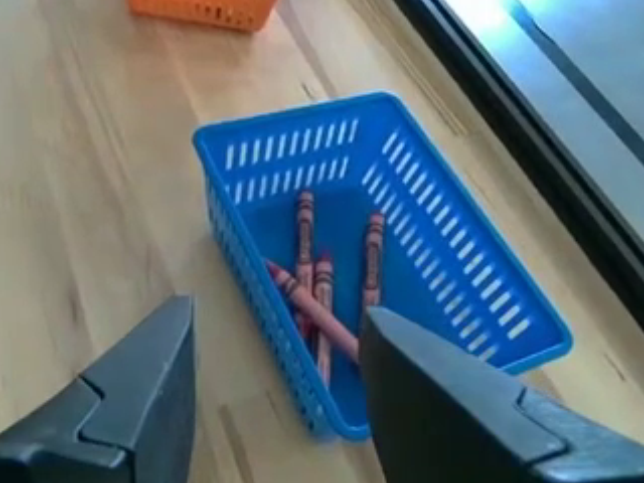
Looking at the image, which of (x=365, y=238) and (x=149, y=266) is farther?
(x=365, y=238)

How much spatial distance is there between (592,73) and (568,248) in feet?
6.075

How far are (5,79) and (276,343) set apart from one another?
224 mm

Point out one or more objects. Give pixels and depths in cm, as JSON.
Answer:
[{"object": "blue basket", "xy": [383, 238], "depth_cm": 35.2}]

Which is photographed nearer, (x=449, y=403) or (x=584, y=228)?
(x=449, y=403)

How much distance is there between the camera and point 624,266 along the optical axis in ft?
1.236

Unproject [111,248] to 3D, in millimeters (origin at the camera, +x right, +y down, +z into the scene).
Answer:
(-104, 3, 312)

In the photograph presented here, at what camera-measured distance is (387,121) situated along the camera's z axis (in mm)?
343

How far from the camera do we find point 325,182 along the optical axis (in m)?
0.358

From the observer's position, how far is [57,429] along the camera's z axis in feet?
0.197

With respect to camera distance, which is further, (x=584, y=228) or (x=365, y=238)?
(x=584, y=228)

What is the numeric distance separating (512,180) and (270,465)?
23.4 centimetres

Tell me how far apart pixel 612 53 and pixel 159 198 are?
2.126 metres

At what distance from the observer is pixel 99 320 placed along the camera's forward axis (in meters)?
0.289

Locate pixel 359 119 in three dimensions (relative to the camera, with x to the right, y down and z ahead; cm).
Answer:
(1.8, -6.3, 34.0)

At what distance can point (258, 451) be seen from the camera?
27.8 centimetres

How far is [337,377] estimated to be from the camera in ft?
0.995

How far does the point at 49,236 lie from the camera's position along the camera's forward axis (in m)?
0.305
